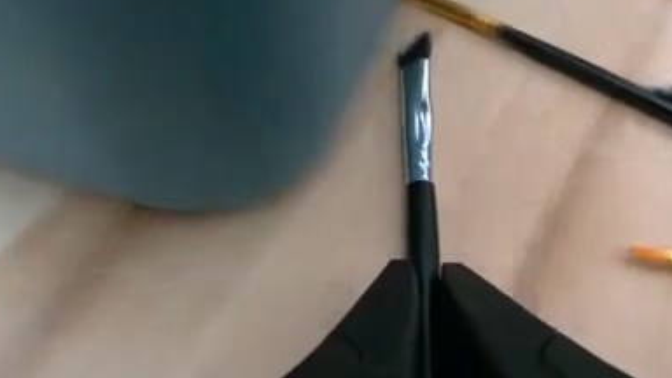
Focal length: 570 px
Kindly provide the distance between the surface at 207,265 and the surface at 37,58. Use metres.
0.048 m.

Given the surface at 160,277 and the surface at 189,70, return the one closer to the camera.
The surface at 189,70.

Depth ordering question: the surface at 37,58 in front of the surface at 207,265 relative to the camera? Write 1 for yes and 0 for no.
1

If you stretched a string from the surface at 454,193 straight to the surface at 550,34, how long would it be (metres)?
0.064 m.

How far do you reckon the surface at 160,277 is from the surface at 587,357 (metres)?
0.080 m.

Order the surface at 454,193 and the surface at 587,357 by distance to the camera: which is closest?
The surface at 587,357.

